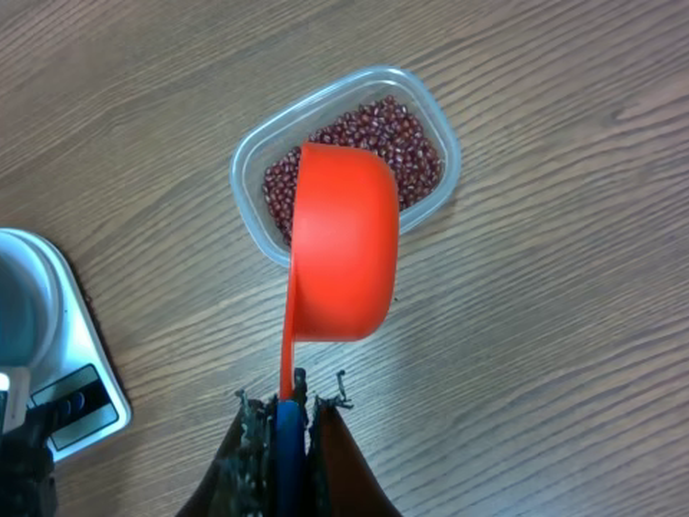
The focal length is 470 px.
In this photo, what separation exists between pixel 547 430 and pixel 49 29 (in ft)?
1.951

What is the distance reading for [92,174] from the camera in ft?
1.407

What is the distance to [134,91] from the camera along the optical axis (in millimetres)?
435

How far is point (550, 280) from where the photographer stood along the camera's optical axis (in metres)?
0.385

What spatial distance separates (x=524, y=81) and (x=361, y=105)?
0.147 m

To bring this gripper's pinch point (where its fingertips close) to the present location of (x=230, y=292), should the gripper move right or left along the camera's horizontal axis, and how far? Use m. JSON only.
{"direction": "left", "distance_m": 0.093}

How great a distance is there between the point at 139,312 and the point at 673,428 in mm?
440

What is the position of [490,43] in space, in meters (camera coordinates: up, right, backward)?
(0.185, 0.125, -0.411)

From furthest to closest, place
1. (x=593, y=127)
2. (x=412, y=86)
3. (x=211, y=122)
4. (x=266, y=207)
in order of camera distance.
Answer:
(x=211, y=122) > (x=593, y=127) > (x=266, y=207) > (x=412, y=86)

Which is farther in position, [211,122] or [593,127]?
[211,122]

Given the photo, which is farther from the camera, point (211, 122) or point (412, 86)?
point (211, 122)

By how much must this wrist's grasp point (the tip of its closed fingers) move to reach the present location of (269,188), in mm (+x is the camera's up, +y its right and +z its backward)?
(92, -54, -286)

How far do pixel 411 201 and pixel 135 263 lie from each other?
255 millimetres

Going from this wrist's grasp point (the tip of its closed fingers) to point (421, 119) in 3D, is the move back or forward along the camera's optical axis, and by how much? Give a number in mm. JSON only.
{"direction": "forward", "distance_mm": 259}

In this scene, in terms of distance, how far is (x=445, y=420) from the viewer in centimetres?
38.0

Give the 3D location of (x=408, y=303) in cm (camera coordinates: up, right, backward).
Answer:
(-3.7, 5.2, -39.2)

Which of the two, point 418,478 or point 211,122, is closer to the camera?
point 418,478

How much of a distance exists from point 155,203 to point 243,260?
102 mm

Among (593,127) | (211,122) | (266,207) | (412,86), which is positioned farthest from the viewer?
(211,122)

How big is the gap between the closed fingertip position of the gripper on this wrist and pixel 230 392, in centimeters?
32.5

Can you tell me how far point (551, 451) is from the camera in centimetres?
37.1

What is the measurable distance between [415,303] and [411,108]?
0.508 feet

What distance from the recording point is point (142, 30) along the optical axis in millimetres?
441

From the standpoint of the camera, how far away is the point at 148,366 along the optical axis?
1.326 ft

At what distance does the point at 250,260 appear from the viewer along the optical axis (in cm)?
40.7

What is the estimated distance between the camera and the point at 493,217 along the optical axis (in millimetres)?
394

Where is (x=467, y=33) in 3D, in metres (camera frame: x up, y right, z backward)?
(0.196, 0.106, -0.413)
